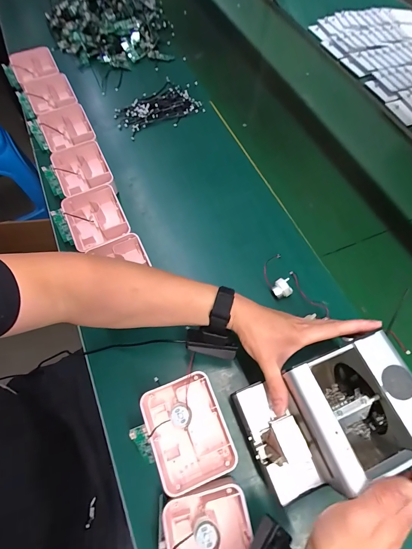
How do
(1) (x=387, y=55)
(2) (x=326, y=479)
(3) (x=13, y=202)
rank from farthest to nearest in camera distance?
(3) (x=13, y=202)
(1) (x=387, y=55)
(2) (x=326, y=479)

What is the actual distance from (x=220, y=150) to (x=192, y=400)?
0.50 metres

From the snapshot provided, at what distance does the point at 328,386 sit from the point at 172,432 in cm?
23.0

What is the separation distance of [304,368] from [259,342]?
57 mm

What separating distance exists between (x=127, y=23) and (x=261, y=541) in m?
1.10

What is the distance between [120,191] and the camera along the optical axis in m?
0.60

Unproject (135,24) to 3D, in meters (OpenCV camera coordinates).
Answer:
(-0.189, -0.670, 0.760)

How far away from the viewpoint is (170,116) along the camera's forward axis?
0.68 meters

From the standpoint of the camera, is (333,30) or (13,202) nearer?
(333,30)

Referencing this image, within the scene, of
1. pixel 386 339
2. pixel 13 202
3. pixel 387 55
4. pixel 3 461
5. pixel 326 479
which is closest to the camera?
pixel 326 479

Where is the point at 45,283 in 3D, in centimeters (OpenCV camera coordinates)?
(-17.7, 1.0, 31.3)

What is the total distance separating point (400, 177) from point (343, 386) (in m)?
0.71

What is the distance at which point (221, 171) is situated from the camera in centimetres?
59.8

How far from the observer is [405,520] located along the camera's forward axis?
25.4 cm

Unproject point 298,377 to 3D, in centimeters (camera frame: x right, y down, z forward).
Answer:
(10.0, 11.1, 30.6)

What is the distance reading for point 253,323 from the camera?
0.34 metres

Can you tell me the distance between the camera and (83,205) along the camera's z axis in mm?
545

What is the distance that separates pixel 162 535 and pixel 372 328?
1.136 feet

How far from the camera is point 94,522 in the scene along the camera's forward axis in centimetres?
44.2

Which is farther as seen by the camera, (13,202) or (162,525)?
(13,202)

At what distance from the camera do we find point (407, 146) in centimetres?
75.1

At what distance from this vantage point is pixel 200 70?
0.89 m
